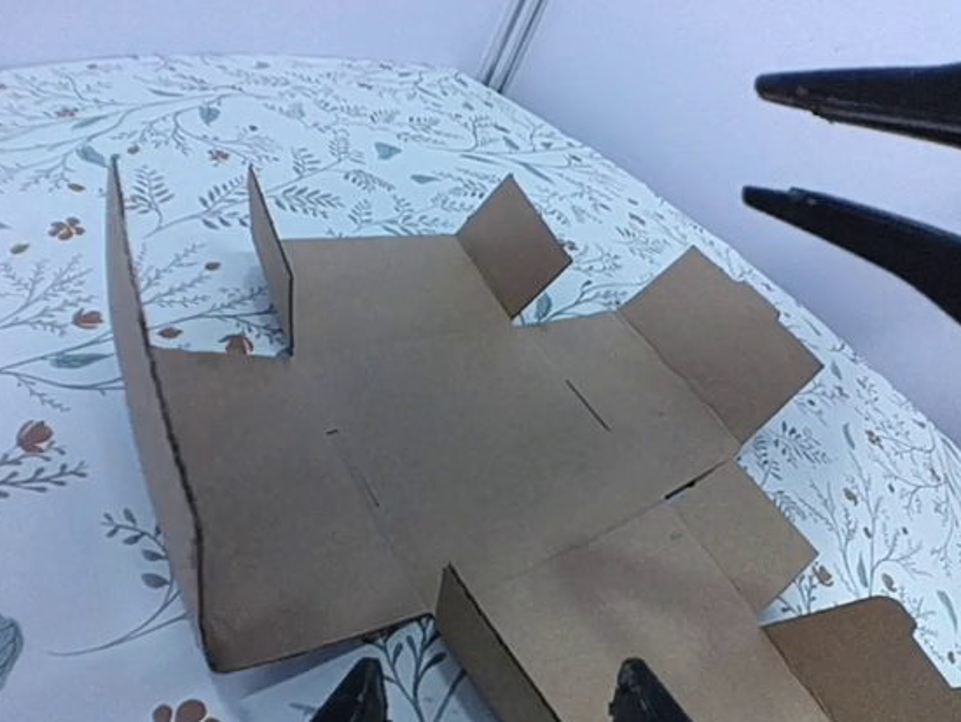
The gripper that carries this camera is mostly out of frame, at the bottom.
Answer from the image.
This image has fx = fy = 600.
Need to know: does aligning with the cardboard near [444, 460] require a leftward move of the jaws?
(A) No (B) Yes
B

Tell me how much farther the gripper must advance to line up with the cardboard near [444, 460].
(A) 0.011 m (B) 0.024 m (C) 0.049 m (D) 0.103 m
D

